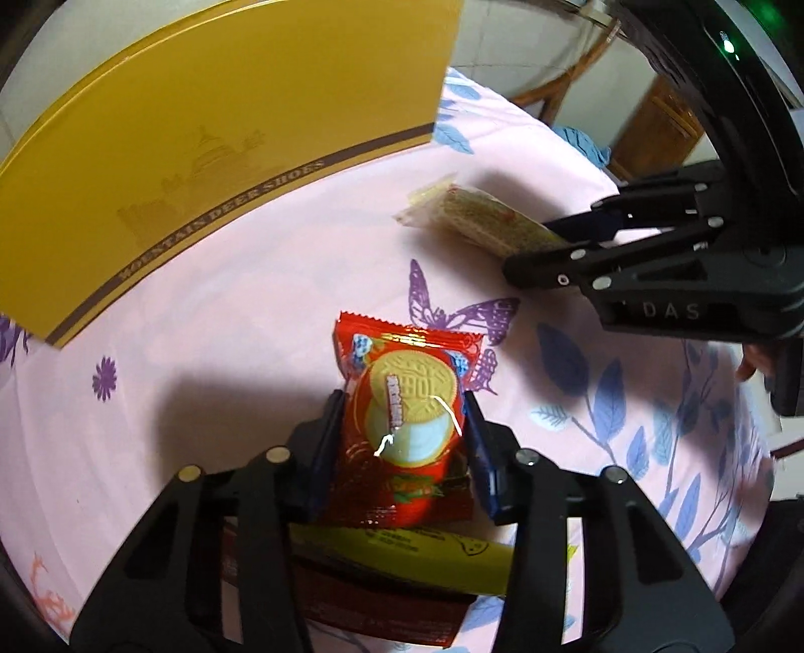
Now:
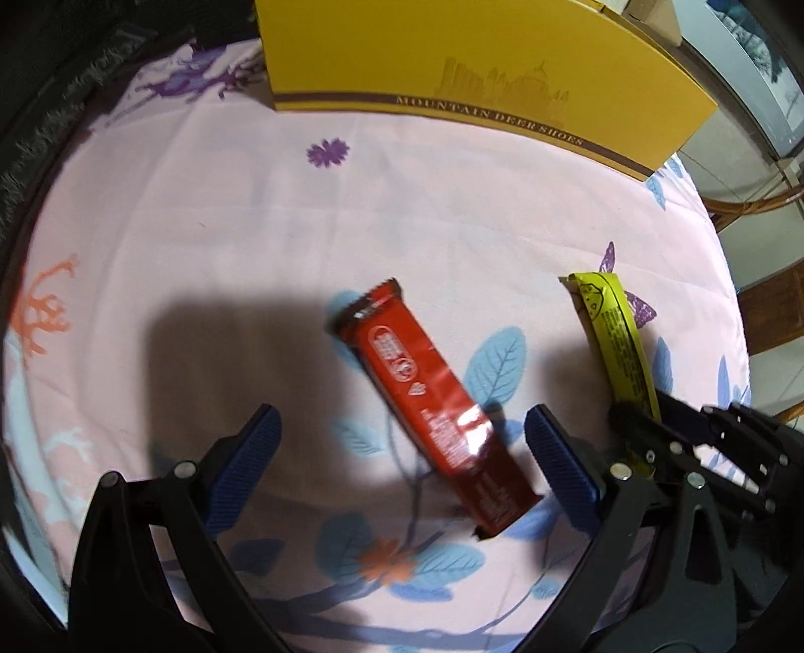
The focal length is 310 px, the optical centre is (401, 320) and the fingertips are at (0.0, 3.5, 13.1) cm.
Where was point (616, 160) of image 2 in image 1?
[380, 146]
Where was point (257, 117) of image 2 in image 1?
[52, 364]
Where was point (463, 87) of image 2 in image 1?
[155, 221]
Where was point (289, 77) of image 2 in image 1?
[40, 321]
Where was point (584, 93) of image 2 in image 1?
[276, 115]
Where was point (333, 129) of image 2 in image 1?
[99, 345]
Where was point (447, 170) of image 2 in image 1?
[187, 326]
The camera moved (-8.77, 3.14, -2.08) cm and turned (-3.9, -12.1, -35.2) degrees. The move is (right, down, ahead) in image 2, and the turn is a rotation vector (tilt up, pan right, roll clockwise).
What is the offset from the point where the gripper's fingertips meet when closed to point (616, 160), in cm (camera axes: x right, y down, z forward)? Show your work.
In image 1: (380, 146)
Lens distortion: too large to triangulate
Estimated depth ≈ 18.7 cm
Right of the camera ≈ 18.2 cm
Down from the camera ≈ -13.4 cm
Offset = (right, down, depth) − fingertips = (18.2, -13.4, 18.7) − (0.0, 3.5, 13.1) = (18.2, -16.9, 5.6) cm
If I closed now, would that point be between the fingertips? no
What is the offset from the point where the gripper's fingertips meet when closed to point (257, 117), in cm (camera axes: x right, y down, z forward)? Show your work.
In image 1: (52, 364)
Lens distortion: too large to triangulate
Estimated depth ≈ 17.4 cm
Right of the camera ≈ -10.6 cm
Down from the camera ≈ -15.0 cm
Offset = (right, down, depth) − fingertips = (-10.6, -15.0, 17.4) − (0.0, 3.5, 13.1) = (-10.6, -18.5, 4.3) cm
If I closed now, would that point be between the fingertips? no
